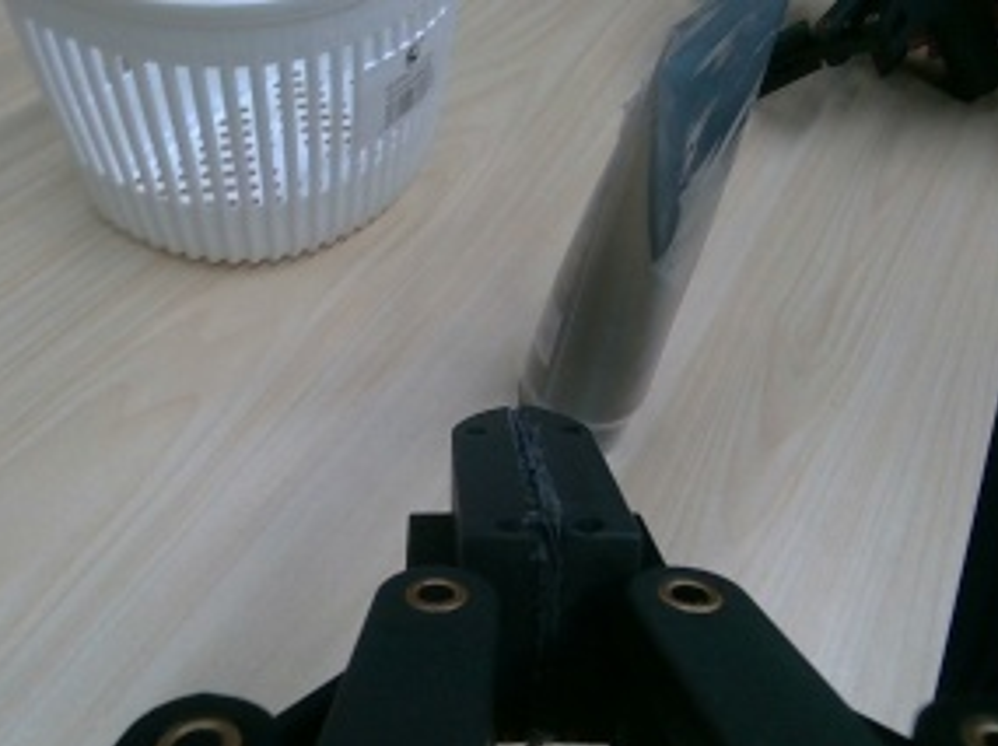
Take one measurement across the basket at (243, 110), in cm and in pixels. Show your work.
Actual size ~ 12.6 cm
Opposite edges: (64, 131), (432, 131)
Size in the image = 432 - 64 = 368 px
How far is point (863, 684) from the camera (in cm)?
21.6
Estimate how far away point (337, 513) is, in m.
0.23
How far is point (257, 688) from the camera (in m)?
0.20
